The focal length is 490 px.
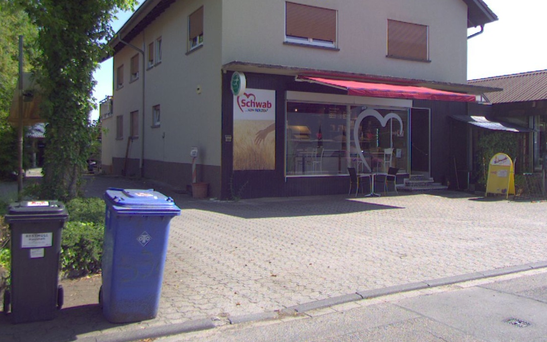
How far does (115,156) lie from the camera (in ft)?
87.7

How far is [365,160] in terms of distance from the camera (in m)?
19.4

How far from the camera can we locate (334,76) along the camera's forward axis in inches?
568

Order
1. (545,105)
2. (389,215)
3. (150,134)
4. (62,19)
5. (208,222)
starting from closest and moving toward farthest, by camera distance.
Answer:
(62,19) < (208,222) < (389,215) < (545,105) < (150,134)

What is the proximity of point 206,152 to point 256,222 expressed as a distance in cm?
542

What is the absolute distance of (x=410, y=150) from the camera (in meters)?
18.1

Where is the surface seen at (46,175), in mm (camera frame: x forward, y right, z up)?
(6985, -3266, -62)

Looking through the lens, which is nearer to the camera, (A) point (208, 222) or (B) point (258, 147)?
(A) point (208, 222)

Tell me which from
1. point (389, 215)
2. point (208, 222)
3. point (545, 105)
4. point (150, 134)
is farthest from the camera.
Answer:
point (150, 134)

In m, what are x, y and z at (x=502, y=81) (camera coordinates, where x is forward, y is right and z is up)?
(20.65, 9.79, 3.70)

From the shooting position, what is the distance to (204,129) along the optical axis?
14576mm

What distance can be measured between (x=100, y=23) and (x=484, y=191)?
13.2m

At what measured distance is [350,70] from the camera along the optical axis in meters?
14.6

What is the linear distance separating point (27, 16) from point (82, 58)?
2.90 feet

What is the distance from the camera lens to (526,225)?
9.93 m

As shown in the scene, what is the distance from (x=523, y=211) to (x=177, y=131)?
1091cm

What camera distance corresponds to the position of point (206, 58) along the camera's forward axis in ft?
46.8

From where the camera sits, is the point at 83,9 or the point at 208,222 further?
the point at 208,222

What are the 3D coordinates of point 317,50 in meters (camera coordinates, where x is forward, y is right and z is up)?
(15.04, 1.35, 3.64)

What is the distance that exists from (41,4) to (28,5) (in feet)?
1.46

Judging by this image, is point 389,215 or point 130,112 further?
point 130,112

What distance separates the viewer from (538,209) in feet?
41.1

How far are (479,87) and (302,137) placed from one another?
7.05 m
